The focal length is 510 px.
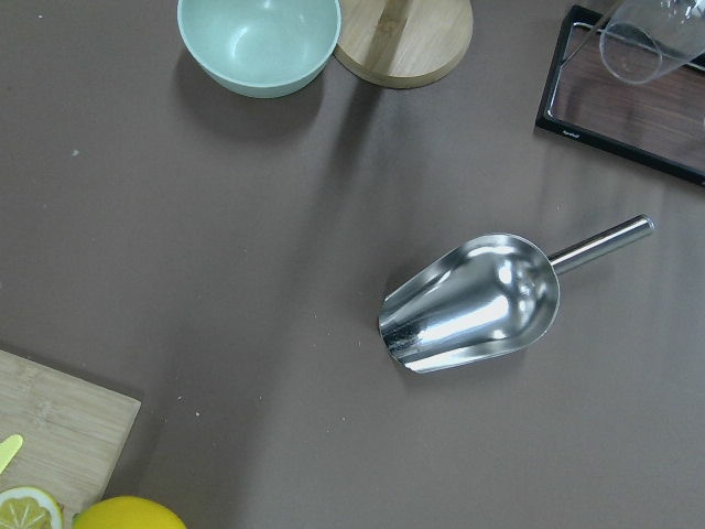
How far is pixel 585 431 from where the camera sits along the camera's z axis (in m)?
0.432

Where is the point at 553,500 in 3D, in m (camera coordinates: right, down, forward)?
(0.164, 0.196, 0.418)

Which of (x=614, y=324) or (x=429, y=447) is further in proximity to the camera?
(x=614, y=324)

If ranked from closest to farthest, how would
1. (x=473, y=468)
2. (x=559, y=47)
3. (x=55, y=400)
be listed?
(x=55, y=400) → (x=473, y=468) → (x=559, y=47)

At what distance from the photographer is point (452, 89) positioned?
48.7 cm

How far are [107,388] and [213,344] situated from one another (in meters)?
0.087

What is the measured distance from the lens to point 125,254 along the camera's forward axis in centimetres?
42.6

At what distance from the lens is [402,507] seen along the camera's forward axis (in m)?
0.405

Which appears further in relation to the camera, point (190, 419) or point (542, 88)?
point (542, 88)

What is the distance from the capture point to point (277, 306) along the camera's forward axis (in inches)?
16.89

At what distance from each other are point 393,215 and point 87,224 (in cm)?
26.1

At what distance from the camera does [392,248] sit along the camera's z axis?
1.473 ft

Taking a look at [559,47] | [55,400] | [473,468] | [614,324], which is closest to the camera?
[55,400]

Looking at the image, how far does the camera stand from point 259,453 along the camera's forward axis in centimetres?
40.4

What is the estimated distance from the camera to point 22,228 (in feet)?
1.387

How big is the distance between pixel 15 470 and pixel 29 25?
380mm

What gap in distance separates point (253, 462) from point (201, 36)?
1.170 feet

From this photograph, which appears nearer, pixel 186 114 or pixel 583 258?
pixel 583 258

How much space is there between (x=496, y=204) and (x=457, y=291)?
10.0 cm

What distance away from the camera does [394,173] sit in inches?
18.25

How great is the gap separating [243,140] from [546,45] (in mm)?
314

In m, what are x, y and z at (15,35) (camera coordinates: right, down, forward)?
(-0.304, -0.204, 0.456)

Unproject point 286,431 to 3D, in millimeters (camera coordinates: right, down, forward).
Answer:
(-54, 135, 409)
